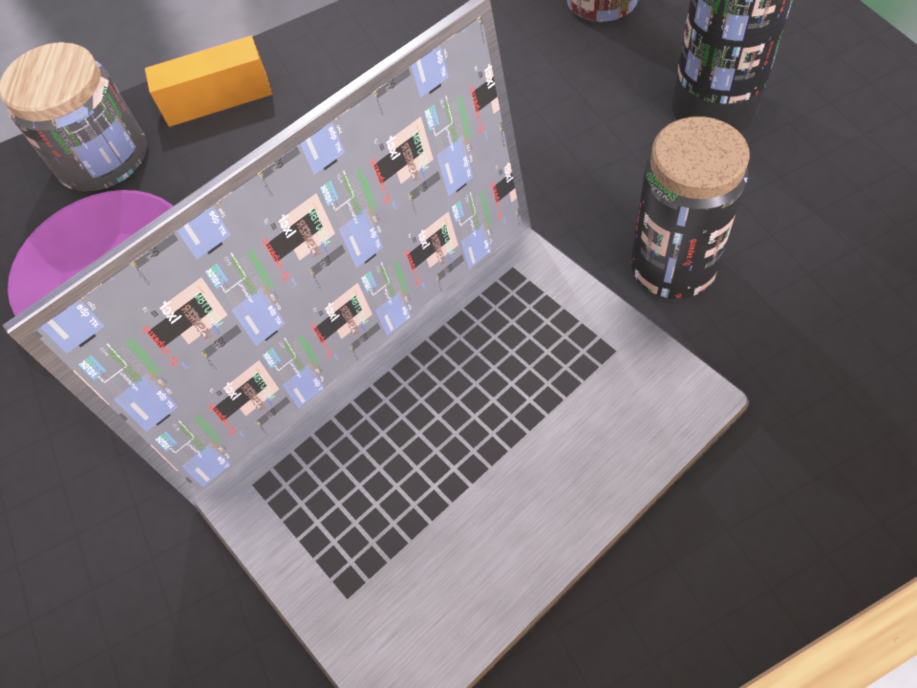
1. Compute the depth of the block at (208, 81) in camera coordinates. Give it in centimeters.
It's 76.1 centimeters away.
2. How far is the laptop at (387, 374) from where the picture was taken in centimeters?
It's 61.5 centimeters away.
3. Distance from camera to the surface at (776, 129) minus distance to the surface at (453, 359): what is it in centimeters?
The surface at (776, 129) is 9.9 centimeters farther back.
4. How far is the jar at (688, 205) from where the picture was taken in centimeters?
Maybe 53.7 centimeters.
